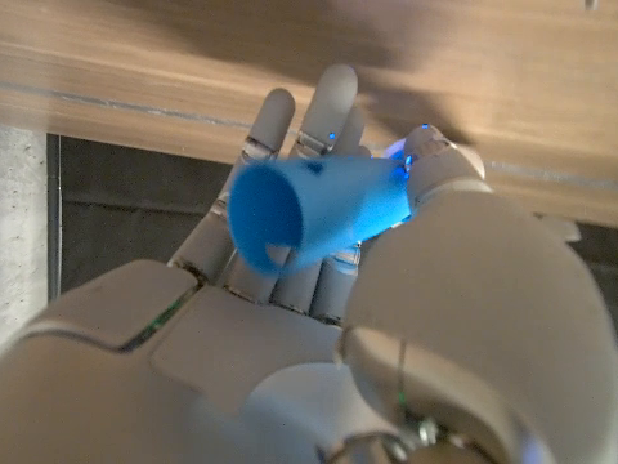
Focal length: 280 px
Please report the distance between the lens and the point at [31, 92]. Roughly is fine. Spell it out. Nine inches.
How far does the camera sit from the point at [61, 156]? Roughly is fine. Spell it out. Nineteen inches.
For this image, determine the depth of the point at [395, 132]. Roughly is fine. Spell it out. Nine inches.
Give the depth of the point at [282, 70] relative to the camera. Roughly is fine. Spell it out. Six inches.
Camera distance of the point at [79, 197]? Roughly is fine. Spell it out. Nineteen inches.
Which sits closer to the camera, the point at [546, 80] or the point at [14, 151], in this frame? The point at [546, 80].
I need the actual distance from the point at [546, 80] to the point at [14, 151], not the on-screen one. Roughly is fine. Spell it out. Twenty-seven inches.
